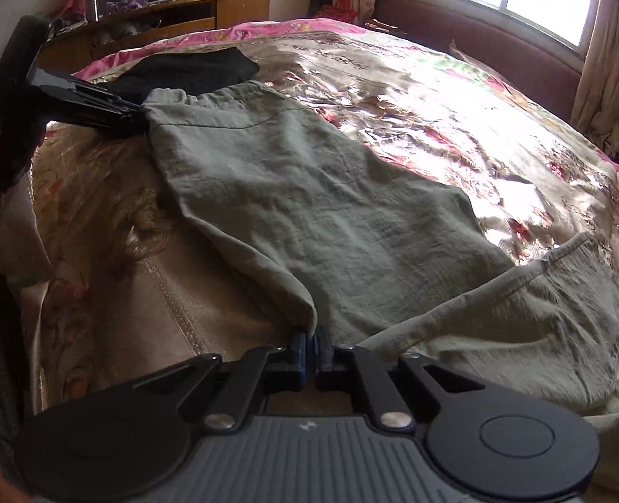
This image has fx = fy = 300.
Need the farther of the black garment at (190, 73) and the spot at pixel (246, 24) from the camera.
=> The spot at pixel (246, 24).
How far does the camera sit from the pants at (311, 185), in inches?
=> 9.1 in.
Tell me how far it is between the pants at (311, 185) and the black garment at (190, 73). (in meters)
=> 0.313 m.
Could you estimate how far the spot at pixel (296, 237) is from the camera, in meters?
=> 0.194 m.
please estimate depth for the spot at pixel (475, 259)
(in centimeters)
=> 20.2 cm.
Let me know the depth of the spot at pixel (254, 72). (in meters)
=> 0.451 m.
